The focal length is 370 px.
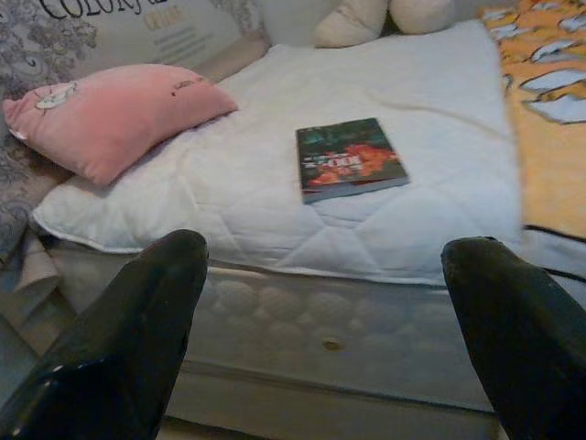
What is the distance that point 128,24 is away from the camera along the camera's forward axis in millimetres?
915

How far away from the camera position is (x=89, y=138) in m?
0.61

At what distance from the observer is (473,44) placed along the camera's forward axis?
3.240ft

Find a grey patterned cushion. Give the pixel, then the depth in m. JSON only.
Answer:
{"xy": [55, 38], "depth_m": 0.754}

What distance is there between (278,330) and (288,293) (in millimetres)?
82

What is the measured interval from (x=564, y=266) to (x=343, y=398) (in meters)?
0.39

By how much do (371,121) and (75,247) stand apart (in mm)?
535

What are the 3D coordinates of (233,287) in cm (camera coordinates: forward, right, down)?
(53.6, -9.1, 9.5)

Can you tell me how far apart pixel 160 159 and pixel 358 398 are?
52.8 centimetres

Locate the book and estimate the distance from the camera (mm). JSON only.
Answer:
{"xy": [348, 159], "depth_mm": 544}

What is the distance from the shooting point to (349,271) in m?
0.46

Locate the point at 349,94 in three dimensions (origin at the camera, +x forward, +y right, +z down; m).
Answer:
(0.806, 0.114, -0.276)

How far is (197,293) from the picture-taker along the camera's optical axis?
9.5 centimetres

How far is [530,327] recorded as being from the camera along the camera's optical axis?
0.215 feet

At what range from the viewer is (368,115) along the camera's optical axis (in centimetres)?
68.2

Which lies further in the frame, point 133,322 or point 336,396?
point 336,396

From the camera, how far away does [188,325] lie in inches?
3.46

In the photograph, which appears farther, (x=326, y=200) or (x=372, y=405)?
(x=372, y=405)

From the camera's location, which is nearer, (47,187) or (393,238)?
(393,238)
